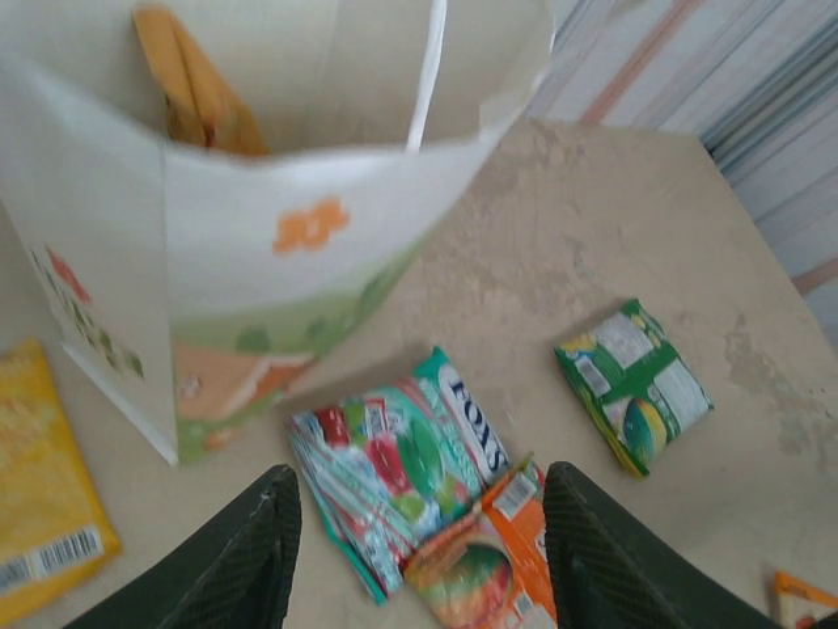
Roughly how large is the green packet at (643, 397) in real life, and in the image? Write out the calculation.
Physical span ~ 12.2 cm
Edges: (596, 326), (671, 440)
Apparent span = sqrt((671 - 596)**2 + (440 - 326)**2) = 136 px
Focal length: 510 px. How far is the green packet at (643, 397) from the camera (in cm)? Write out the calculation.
Distance from the camera = focal length * physical span / apparent span = 510 * 12.2 / 136 = 45.8 cm
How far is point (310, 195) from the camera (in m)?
0.138
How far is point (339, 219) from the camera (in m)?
0.153
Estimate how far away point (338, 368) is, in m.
0.395
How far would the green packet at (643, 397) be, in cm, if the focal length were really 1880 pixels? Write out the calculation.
Distance from the camera = focal length * physical span / apparent span = 1880 * 12.2 / 136 = 168.6 cm
